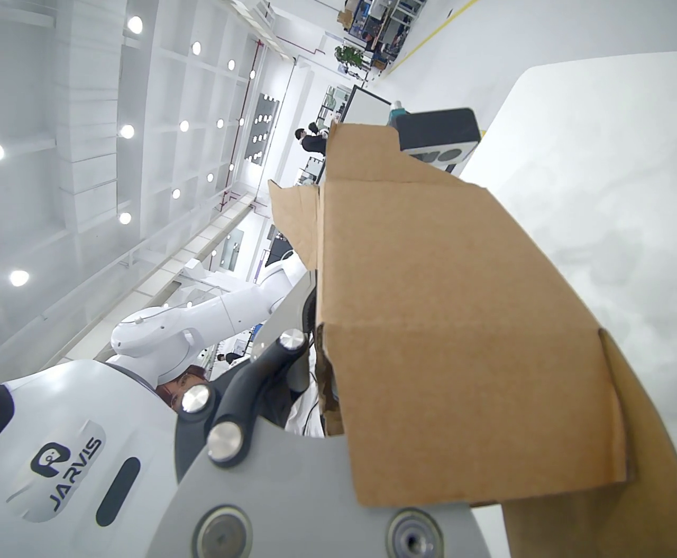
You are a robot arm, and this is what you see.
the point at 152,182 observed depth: 4.95 m.
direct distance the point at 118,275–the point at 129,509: 6.08 m.
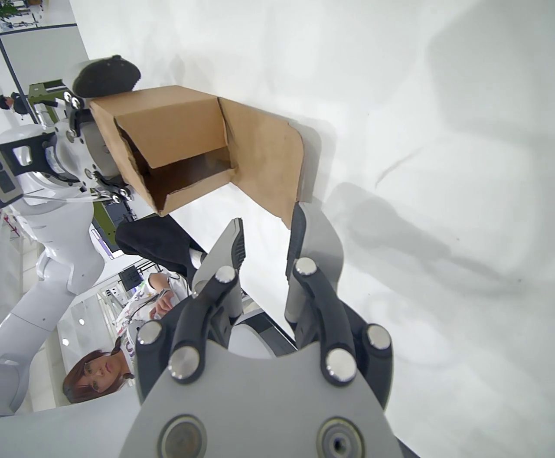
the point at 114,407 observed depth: 0.32 m.
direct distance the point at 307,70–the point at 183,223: 0.45 m.
